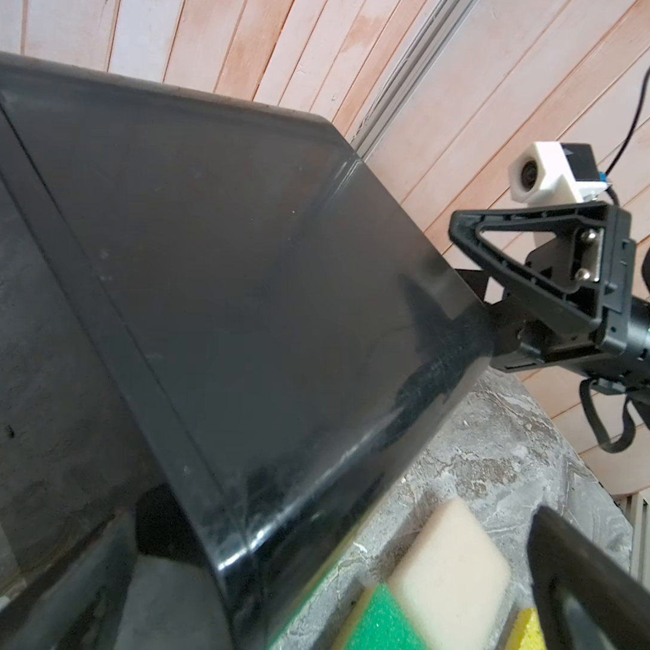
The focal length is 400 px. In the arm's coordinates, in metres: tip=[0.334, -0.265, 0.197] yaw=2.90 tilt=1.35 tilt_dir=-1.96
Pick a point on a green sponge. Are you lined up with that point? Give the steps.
Green sponge: at (377, 628)
Spot straight below the gripper: (318, 535)
Offset right in the picture ≈ 0.138 m
Offset up in the picture ≈ 0.021 m (as if seen from straight overhead; perspective puts the point's pixel below the landing spot)
Picture right, in the arm's axes = (cos(yaw), sin(yaw)) = (cos(2.90), sin(2.90)) = (-0.971, 0.239)
Picture up, in the arm's axes = (-sin(yaw), cos(yaw)) = (-0.239, -0.971)
Move = offset right × picture right + offset up × picture up = 0.138 × (-0.971, 0.239) + 0.021 × (-0.239, -0.971) = (-0.139, 0.013) m
New position = tip + move = (0.334, -0.265) + (-0.139, 0.013) = (0.195, -0.252) m
Length of the move = √((-0.139)² + 0.013²) = 0.140 m
Lined up (within 0.02 m)? 0.140 ≥ 0.02, so no
